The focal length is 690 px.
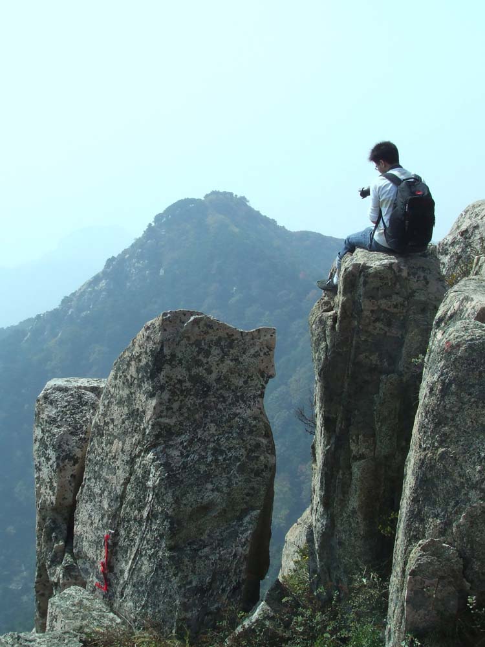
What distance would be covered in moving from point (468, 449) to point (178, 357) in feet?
14.2

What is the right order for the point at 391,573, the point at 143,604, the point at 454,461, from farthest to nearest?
the point at 143,604, the point at 391,573, the point at 454,461

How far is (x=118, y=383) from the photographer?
997 cm

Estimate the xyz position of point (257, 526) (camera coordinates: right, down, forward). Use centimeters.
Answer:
(20, 273, 922)

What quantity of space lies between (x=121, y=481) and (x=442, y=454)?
5.06 metres

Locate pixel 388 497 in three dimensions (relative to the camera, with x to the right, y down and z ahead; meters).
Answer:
(1.76, 2.09, 8.27)

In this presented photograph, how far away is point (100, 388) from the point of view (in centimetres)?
1226

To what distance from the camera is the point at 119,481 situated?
31.8 ft

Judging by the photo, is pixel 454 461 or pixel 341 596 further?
pixel 341 596

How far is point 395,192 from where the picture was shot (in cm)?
880

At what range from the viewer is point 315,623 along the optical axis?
26.2ft

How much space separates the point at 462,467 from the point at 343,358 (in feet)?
9.43

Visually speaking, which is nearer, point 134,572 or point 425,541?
point 425,541

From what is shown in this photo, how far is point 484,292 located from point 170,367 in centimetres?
420

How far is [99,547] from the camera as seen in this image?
9.89m

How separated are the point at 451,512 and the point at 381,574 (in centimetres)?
238

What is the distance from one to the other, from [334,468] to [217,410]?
1764mm

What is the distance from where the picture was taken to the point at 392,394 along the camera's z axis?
8.41 meters

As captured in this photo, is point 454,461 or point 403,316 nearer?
point 454,461

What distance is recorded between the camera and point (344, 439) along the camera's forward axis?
8656 mm

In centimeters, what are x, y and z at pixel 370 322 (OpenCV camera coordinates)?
(158, -1, 849)

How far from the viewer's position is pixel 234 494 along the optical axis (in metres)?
9.21

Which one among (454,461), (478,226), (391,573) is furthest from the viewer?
(478,226)
